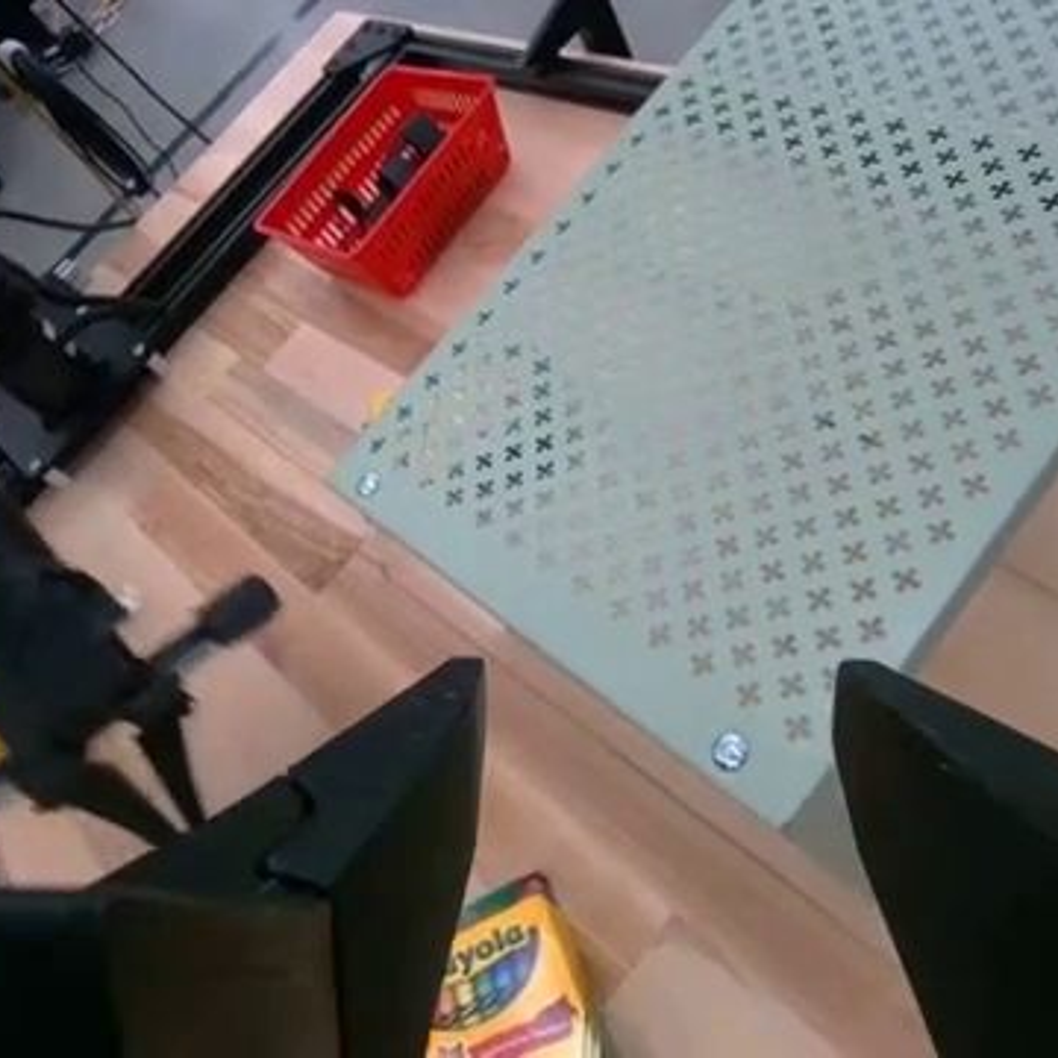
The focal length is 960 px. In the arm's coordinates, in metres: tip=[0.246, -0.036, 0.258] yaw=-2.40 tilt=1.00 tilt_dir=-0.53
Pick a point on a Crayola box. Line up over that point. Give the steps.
Crayola box: at (515, 1012)
Where the gripper would land: (872, 918)
Offset right in the picture: about -0.143 m
Offset up in the picture: about -0.003 m
Picture right, in the arm's axes = (cos(yaw), sin(yaw)) = (cos(-2.40), sin(-2.40)) = (-0.737, -0.675)
Picture up, in the arm's axes = (-sin(yaw), cos(yaw)) = (0.675, -0.737)
Move = offset right * picture right + offset up * picture up = -0.143 * (-0.737, -0.675) + (-0.003) * (0.675, -0.737) = (0.103, 0.099) m
Target = tip + move = (0.246, -0.036) + (0.103, 0.099) = (0.349, 0.063) m
Length of the move = sqrt(0.103^2 + 0.099^2) = 0.143 m
Lined up before the move (within 0.02 m)? 0.143 >= 0.02, so no
